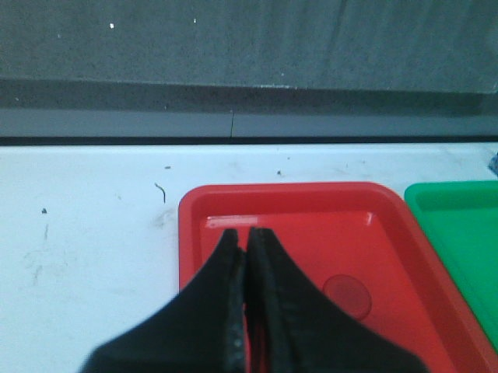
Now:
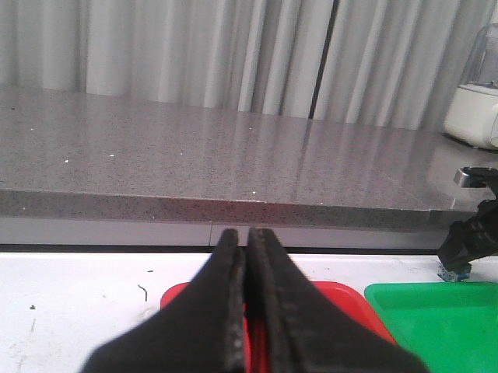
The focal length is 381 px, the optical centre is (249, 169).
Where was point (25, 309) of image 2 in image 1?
[36, 213]
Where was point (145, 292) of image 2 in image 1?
[162, 192]
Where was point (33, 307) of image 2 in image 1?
[44, 211]
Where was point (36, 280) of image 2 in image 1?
[45, 178]
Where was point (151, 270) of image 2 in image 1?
[168, 166]
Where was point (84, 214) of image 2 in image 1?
[86, 105]
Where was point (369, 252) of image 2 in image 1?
[413, 140]
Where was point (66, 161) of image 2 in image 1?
[58, 35]
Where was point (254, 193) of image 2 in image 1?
[282, 75]
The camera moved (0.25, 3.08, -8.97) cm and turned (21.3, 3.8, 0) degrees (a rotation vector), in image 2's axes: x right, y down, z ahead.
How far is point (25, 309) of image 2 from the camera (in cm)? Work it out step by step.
In image 1: (36, 213)
Lens distortion: small
With the camera's turn undone = (36, 213) rotated by (-21.3, -3.8, 0) degrees = (-29, 377)
Parallax in y = 377 − 309 = 68 px
Pixels from centre = 377 − 169 = 208 px
Depth = (focal length × move down − pixels from centre × move ahead) / parallax = (381 × 3.08 − 208 × (-8.97)) / 68 = (1173.48 − (-1865.76)) / 68 = 3039.24 / 68 = 44.7 cm
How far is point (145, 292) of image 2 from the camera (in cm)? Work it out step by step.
In image 1: (162, 192)
Lens distortion: small
With the camera's turn undone = (162, 192) rotated by (-21.3, -3.8, 0) degrees = (124, 347)
Parallax in y = 347 − 292 = 55 px
Pixels from centre = 347 − 169 = 178 px
Depth = (focal length × move down − pixels from centre × move ahead) / parallax = (381 × 3.08 − 178 × (-8.97)) / 55 = (1173.48 − (-1596.66)) / 55 = 2770.14 / 55 = 50.4 cm
